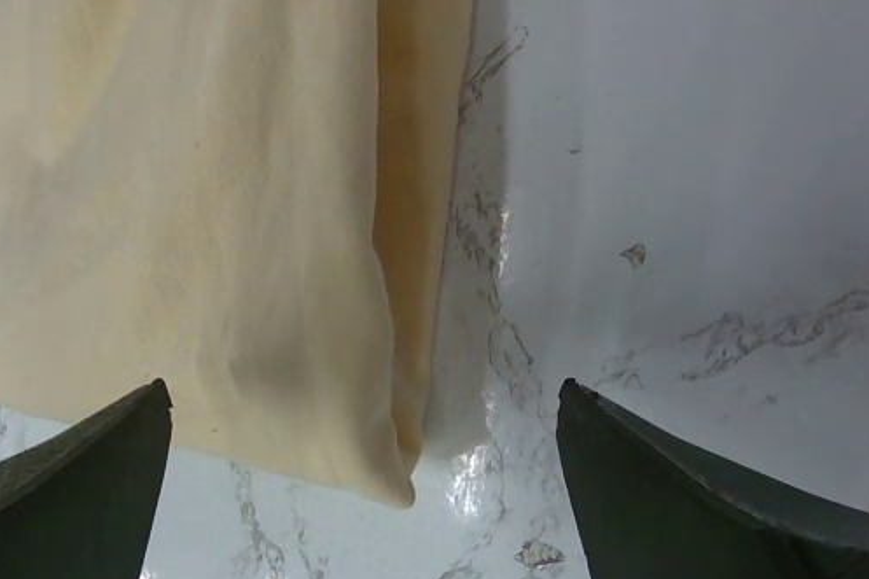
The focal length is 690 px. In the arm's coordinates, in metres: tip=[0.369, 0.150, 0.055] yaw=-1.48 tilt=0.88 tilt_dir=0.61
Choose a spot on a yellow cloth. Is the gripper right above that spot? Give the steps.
Yellow cloth: pixel (154, 114)
Where the gripper would land: (381, 394)
Offset right in the image: about -0.057 m
Offset up in the image: about 0.065 m
Image right, in the arm's axes = (cos(yaw), sin(yaw)) = (cos(-1.48), sin(-1.48)) = (0.091, -0.996)
Image up, in the arm's axes = (-sin(yaw), cos(yaw)) = (0.996, 0.091)
Move = offset right * image right + offset up * image up = -0.057 * (0.091, -0.996) + 0.065 * (0.996, 0.091) = (0.060, 0.063) m
Goal = tip + move = (0.369, 0.150) + (0.060, 0.063) = (0.429, 0.213) m
Length of the move = sqrt(0.060^2 + 0.063^2) = 0.087 m
Lined up (within 0.02 m)? 0.087 >= 0.02, so no
